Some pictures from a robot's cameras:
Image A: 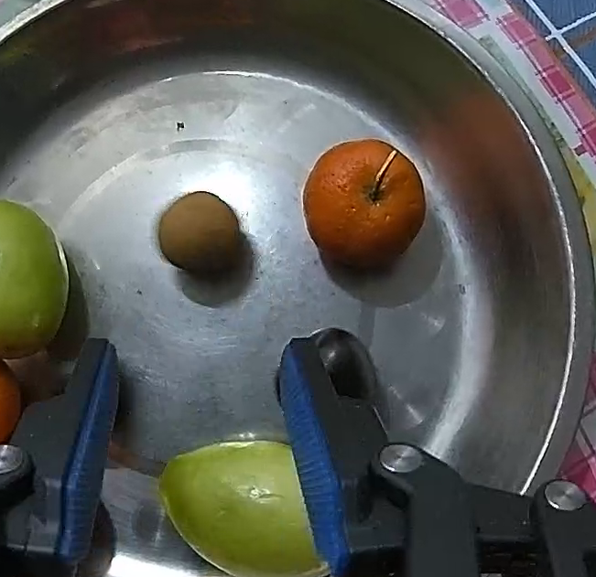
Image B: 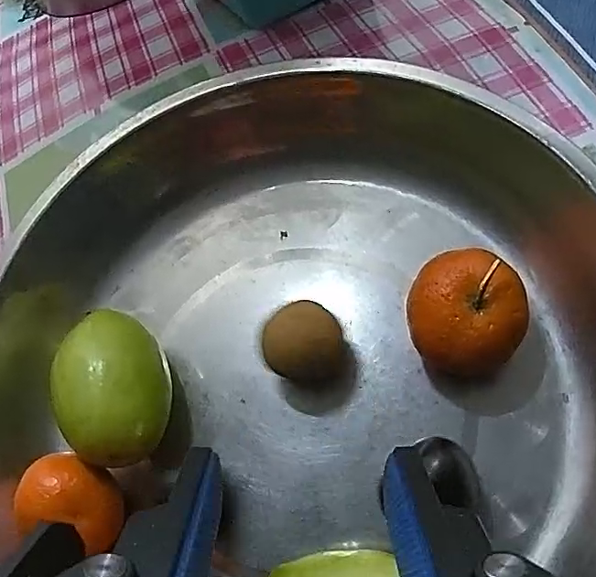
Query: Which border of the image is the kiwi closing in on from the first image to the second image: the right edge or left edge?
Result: Right edge
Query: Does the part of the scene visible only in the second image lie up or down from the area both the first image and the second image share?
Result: Up
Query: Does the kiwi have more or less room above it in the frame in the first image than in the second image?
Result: Less
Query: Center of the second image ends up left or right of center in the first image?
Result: Left
